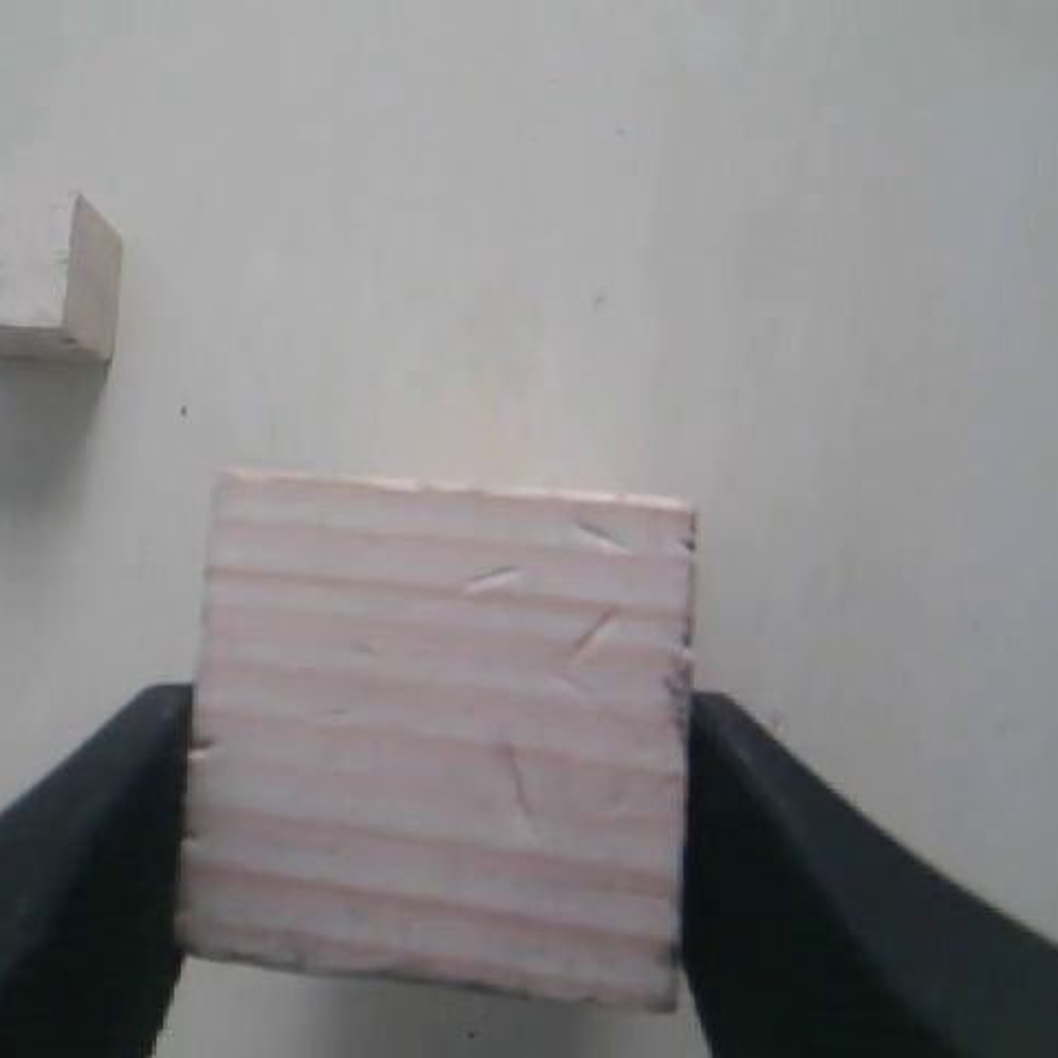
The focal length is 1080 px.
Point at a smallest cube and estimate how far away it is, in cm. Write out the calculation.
Location: (25, 263)
Edge pixels: (16, 357), (26, 190)
Span in pixels = √((26 − 16)² + (357 − 190)²) = 167 px
Physical span ≈ 4.7 cm
Distance from the camera = focal length × physical span / span in pixels = 1080 × 4.7 / 167 = 30.4 cm
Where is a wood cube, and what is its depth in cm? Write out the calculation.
Location: (435, 765)
Edge pixels: (197, 724), (683, 754)
Span in pixels = √((683 − 197)² + (754 − 724)²) = 487 px
Physical span ≈ 4.6 cm
Distance from the camera = focal length × physical span / span in pixels = 1080 × 4.6 / 487 = 10.2 cm
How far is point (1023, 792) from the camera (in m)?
0.29
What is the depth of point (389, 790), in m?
0.09
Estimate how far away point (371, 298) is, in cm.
32.4
